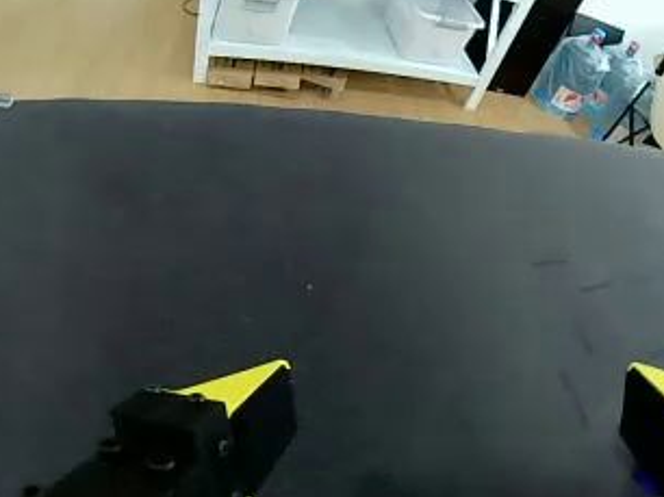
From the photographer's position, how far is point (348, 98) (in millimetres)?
1667

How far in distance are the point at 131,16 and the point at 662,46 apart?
3151 millimetres

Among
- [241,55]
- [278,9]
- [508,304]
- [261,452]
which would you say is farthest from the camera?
[241,55]

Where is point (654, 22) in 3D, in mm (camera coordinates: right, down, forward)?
(1952, -1426, 2075)

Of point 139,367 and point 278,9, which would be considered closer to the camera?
point 139,367

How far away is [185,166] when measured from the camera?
36.0 cm

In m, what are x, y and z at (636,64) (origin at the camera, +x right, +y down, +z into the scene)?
(1.409, -0.878, 1.680)

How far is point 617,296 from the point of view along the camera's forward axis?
0.373 m

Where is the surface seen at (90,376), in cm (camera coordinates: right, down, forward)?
(-15.5, 8.0, 24.9)

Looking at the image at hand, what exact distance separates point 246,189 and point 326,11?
1558 mm

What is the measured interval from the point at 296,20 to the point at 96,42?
34.31 inches

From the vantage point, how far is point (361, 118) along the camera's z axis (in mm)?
442

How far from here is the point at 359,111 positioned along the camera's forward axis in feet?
5.391

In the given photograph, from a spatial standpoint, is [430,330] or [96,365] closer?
[96,365]

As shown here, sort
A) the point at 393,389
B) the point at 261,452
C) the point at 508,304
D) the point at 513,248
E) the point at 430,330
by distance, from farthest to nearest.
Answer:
1. the point at 513,248
2. the point at 508,304
3. the point at 430,330
4. the point at 393,389
5. the point at 261,452

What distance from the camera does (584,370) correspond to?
319mm

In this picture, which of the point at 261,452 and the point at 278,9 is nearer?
the point at 261,452

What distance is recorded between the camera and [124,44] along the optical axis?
1614 millimetres

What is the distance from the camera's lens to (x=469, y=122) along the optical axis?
1.754 meters

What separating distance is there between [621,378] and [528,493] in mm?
142

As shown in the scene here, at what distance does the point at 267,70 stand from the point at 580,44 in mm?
1417

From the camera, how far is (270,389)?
10.2cm

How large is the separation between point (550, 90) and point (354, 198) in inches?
77.59
